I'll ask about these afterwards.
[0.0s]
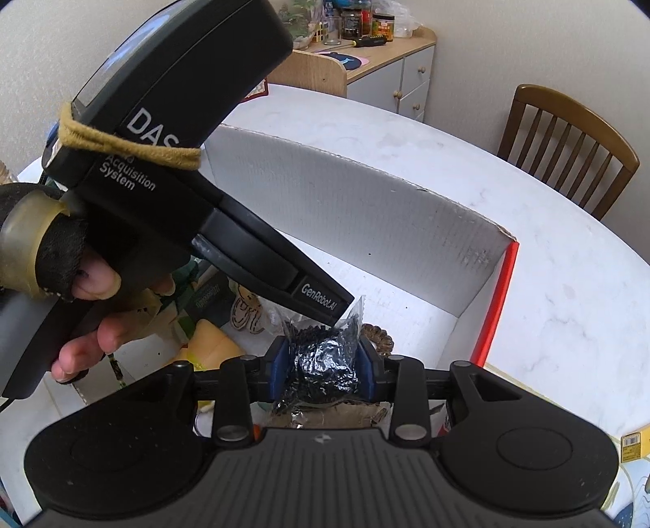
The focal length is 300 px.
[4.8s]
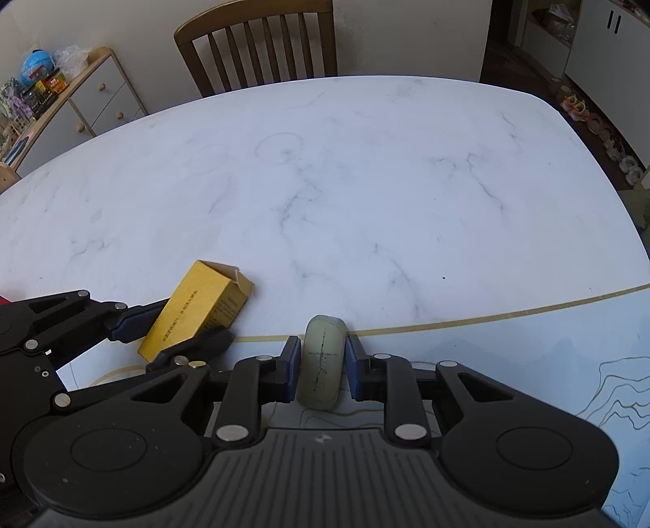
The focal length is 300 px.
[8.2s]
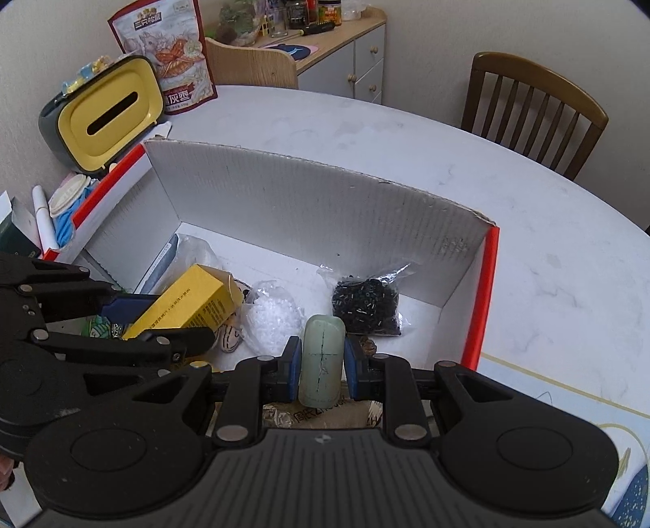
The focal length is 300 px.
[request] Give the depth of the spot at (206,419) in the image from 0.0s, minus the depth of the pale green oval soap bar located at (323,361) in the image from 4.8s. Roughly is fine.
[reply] 62mm.
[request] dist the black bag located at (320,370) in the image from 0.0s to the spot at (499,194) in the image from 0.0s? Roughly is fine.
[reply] Around 337mm.
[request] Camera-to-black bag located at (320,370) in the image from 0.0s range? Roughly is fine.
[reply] Around 122mm.
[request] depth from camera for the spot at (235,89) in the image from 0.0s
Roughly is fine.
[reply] Around 68mm.
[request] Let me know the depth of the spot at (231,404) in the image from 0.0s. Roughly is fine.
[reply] Around 67mm.
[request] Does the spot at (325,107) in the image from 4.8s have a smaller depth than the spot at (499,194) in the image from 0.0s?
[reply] Yes.
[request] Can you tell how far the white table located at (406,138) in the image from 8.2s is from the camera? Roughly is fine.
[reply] Around 358mm.
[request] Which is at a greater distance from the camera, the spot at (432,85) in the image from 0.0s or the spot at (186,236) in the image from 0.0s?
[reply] The spot at (432,85) in the image from 0.0s.
